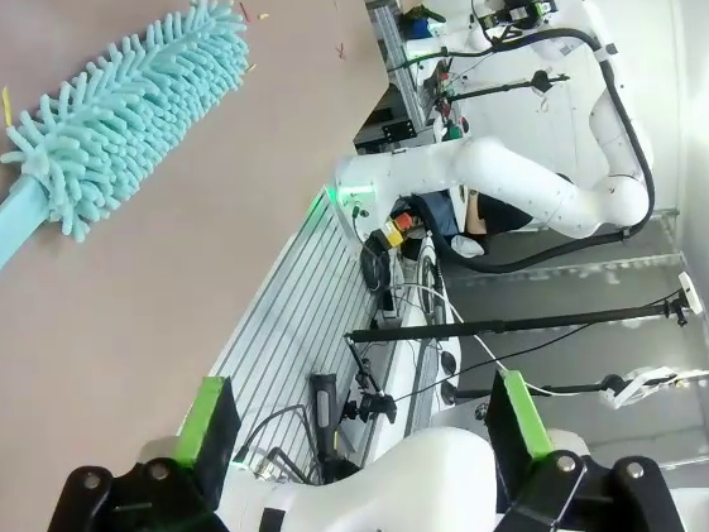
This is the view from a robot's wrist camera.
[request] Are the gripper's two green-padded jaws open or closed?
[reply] The jaws are open, with a wide gap between them.
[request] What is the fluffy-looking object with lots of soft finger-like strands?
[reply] It is a light blue microfiber duster.
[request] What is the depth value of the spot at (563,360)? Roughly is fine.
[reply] 9 feet
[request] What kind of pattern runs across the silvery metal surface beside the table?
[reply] Parallel straight grooves
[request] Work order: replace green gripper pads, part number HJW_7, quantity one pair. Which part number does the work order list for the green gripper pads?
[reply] HJW_7
